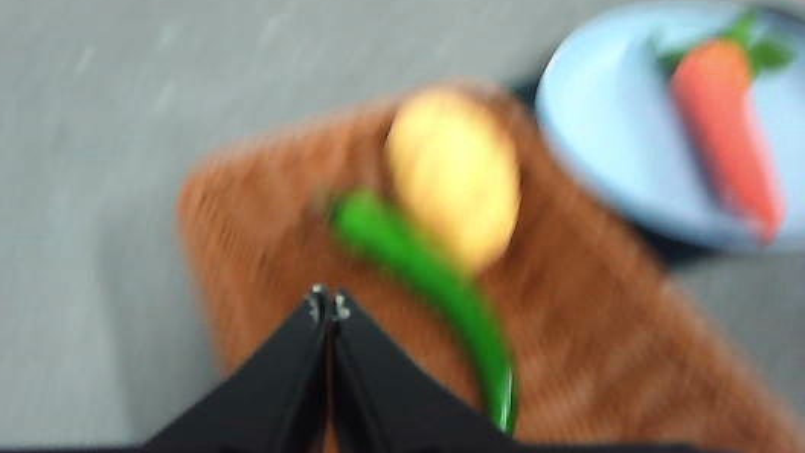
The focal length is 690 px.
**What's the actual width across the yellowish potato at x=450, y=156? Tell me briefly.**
9.2 centimeters or so.

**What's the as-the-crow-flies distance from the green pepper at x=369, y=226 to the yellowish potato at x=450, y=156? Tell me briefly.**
About 5.6 centimeters apart.

